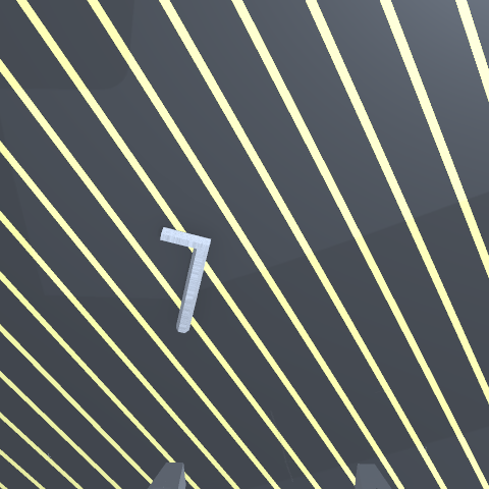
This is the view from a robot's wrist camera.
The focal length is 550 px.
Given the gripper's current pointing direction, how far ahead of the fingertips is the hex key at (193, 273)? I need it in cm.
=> approximately 8.8 cm
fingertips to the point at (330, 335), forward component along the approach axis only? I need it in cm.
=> approximately 9.1 cm
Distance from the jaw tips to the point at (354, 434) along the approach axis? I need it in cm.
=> approximately 9.2 cm
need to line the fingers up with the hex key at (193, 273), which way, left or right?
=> left
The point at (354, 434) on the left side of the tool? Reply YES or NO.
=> NO
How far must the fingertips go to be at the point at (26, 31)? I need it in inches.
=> approximately 6.0 in
